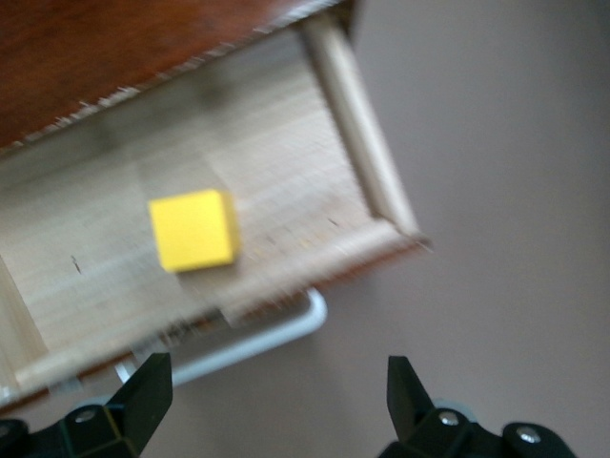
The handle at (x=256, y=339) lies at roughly 278mm from the camera.
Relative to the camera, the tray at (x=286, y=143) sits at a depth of 294mm.
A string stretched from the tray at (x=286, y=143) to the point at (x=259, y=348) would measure 160mm.
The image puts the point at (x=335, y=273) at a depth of 232mm.
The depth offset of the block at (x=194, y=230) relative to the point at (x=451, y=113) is -164mm.
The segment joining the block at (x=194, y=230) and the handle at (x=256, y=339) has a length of 94mm.
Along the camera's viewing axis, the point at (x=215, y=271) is 302mm out.
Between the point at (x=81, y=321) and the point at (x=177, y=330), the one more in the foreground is the point at (x=177, y=330).
